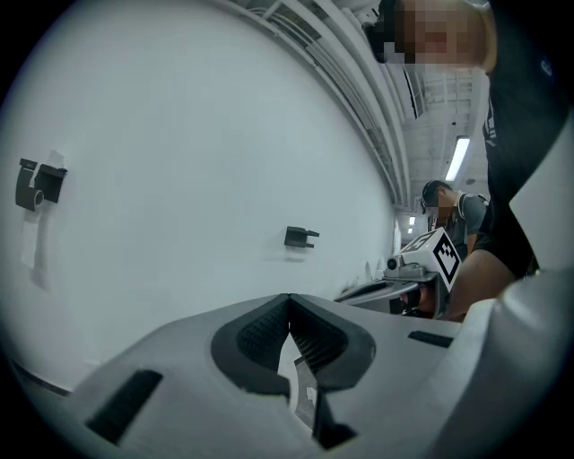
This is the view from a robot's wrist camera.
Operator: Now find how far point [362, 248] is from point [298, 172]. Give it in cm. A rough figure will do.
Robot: 134 centimeters
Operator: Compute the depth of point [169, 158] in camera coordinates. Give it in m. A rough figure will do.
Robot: 0.34 meters
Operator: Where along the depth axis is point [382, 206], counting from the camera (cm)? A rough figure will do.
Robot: 235 centimeters
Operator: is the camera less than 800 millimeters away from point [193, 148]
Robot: yes
